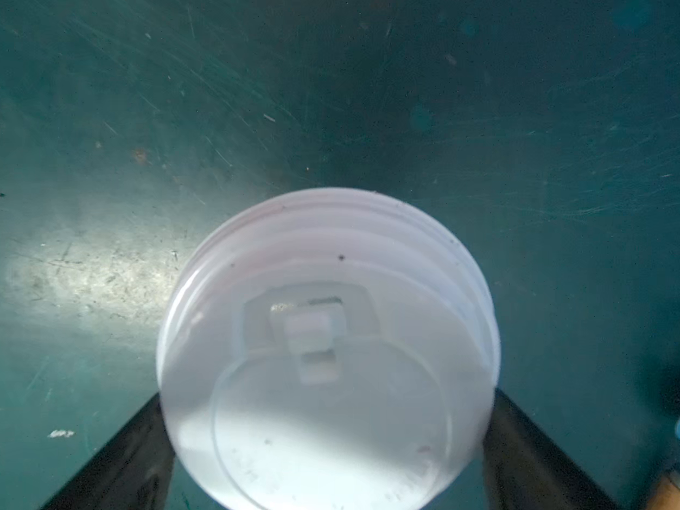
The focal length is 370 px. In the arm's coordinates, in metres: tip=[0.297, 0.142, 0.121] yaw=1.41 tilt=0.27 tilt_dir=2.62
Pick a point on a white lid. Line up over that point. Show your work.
White lid: pixel (287, 444)
Where the gripper would land: (318, 426)
Gap right in the picture ≈ -0.008 m
Gap up in the picture ≈ 0.001 m
Picture right, in the arm's axes = (cos(yaw), sin(yaw)) = (cos(1.41), sin(1.41)) = (0.160, 0.987)
Picture up, in the arm's axes = (-sin(yaw), cos(yaw)) = (-0.987, 0.160)
Move = gap right * picture right + gap up * picture up = -0.008 * (0.160, 0.987) + 0.001 * (-0.987, 0.160) = (-0.002, -0.008) m
Target = tip + move = (0.297, 0.142) + (-0.002, -0.008) = (0.295, 0.134) m
Length of the move = sqrt((-0.002)^2 + (-0.008)^2) = 0.008 m
Lined up to begin with (within 0.02 m)? 0.008 < 0.02, so yes
